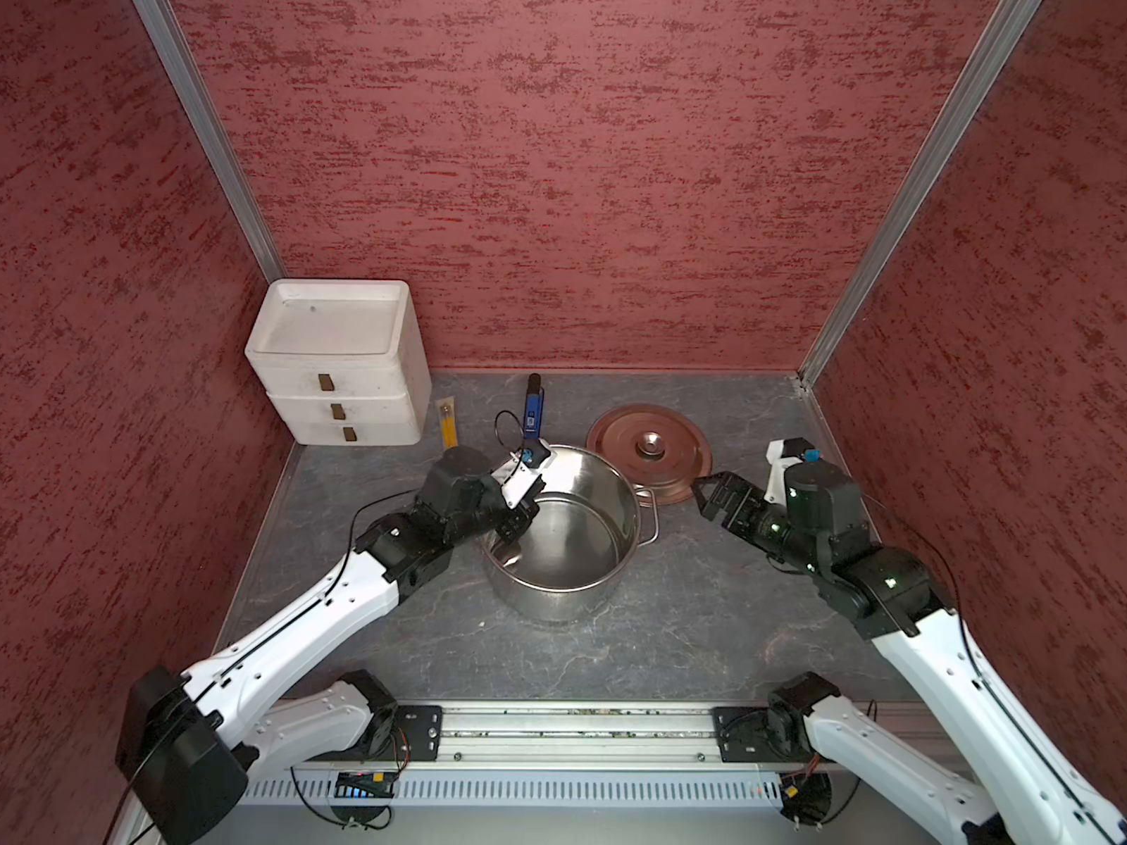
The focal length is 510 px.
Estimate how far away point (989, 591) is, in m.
0.767
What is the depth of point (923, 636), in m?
0.448
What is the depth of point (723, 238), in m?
0.991
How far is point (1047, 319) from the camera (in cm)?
68.6
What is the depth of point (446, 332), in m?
1.183
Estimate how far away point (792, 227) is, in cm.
98.1
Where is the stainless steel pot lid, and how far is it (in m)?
(663, 448), 1.069 m
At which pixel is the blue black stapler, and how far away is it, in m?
(535, 393), 1.136 m
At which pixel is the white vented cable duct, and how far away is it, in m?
(291, 786), 0.710 m
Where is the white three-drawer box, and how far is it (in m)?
(339, 361), 0.914 m
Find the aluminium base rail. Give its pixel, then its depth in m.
(477, 736), 0.767 m
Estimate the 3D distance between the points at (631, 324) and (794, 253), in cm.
35.3
